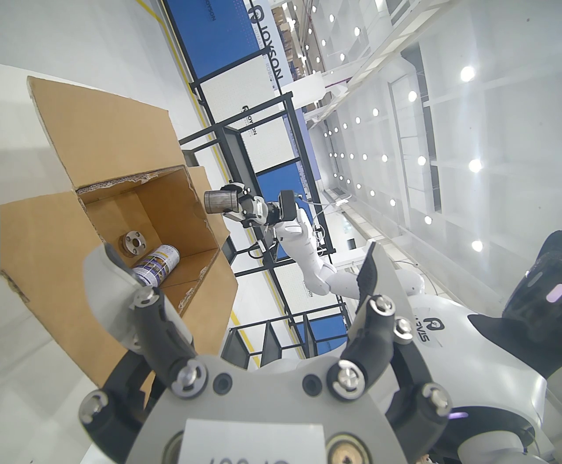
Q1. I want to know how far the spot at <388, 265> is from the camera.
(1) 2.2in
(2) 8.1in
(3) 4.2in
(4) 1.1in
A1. 3

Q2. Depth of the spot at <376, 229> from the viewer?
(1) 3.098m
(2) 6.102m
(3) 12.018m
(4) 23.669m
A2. 2

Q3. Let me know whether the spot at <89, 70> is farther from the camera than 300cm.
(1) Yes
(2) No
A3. 2

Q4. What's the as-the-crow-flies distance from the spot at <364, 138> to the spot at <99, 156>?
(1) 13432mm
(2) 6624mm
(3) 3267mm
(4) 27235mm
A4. 2

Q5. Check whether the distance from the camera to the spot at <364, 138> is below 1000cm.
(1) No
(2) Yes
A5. 2

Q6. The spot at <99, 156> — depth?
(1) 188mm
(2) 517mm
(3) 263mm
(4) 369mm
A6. 3

